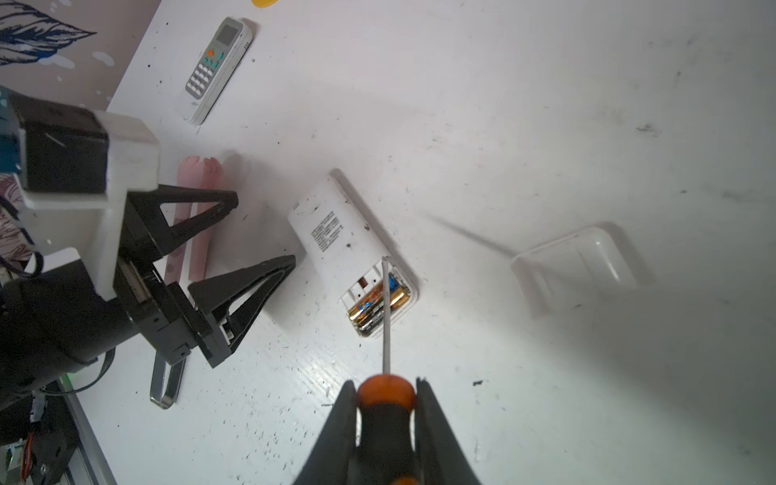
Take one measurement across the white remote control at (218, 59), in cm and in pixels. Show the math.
True size ≈ 13.3 cm
Opposite edges: (184, 118), (242, 21)
Apparent size = √((242 - 184)² + (118 - 21)²) = 113 px
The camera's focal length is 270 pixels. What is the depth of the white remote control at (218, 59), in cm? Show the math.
Depth = focal length · true size / apparent size = 270 · 13.3 / 113 = 31.8 cm
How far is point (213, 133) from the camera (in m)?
0.335
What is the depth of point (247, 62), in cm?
33.9
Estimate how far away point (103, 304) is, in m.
0.163
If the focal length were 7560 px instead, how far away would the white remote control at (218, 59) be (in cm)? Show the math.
Depth = focal length · true size / apparent size = 7560 · 13.3 / 113 = 889.8 cm
